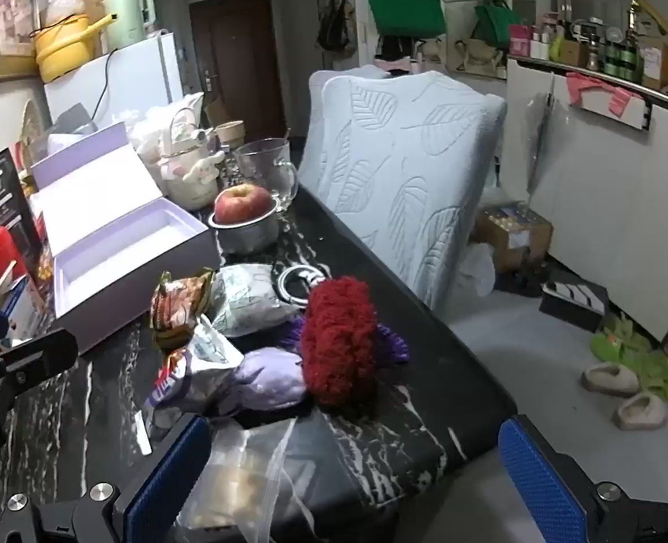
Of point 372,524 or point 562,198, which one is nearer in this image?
point 372,524

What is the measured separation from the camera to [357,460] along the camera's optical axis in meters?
0.22

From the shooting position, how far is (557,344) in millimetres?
1153

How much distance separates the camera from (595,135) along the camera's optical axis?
104.5 centimetres

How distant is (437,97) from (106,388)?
59.7cm

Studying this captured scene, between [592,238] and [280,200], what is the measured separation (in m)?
1.38

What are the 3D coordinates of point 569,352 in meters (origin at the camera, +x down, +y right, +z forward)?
(0.290, 0.913, 1.113)

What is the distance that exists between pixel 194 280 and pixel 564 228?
1608 mm

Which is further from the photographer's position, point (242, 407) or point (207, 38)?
point (207, 38)

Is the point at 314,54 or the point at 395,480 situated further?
the point at 314,54

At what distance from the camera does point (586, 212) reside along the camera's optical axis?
1.21 meters

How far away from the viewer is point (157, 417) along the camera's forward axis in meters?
0.22

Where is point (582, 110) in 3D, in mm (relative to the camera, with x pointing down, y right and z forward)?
(-703, 990, 1061)

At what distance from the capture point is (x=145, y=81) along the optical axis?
975 mm

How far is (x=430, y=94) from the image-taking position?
1.678 feet

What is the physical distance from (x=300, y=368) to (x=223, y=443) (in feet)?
0.28

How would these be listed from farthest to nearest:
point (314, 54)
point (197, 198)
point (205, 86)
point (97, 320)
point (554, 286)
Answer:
point (205, 86) → point (314, 54) → point (554, 286) → point (197, 198) → point (97, 320)

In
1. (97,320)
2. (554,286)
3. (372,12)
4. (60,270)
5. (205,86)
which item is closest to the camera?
(97,320)

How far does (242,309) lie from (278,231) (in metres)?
0.18

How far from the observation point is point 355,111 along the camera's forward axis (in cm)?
63.2

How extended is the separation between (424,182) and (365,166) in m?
0.16

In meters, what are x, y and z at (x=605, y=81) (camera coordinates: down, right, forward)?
(-0.787, 1.020, 0.905)

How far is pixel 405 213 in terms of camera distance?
20.63 inches
